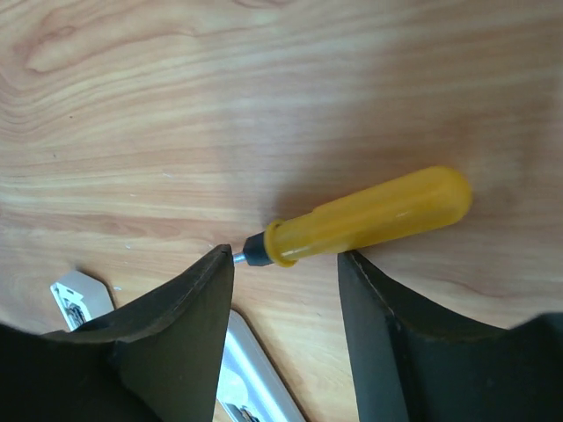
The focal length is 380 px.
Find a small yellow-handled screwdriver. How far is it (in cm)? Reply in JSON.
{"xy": [414, 204], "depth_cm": 11.1}
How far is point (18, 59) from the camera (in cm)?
18.1
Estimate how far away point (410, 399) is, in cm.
6.4
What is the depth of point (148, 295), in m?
0.094
